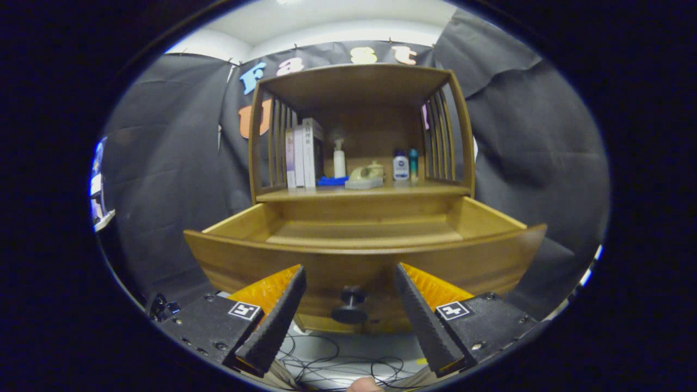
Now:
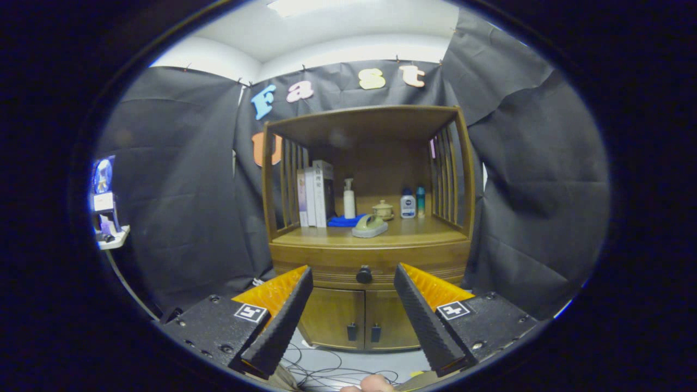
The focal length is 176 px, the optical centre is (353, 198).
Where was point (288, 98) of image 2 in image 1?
[278, 73]
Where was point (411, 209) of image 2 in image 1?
[404, 170]
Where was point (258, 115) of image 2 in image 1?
[246, 90]
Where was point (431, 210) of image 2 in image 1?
[424, 173]
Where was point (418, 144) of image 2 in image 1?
[410, 109]
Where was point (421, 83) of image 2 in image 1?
[413, 61]
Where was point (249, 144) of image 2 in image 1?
[236, 117]
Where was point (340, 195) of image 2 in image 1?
[329, 156]
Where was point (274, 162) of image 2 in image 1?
[262, 132]
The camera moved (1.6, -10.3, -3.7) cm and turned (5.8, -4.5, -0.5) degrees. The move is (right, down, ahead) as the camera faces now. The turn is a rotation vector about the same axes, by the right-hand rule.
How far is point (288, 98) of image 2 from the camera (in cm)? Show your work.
In image 1: (278, 73)
Lens distortion: too large to triangulate
Estimated depth ≈ 102.4 cm
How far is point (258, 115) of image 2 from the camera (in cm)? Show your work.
In image 1: (246, 90)
Lens distortion: too large to triangulate
Estimated depth ≈ 104.8 cm
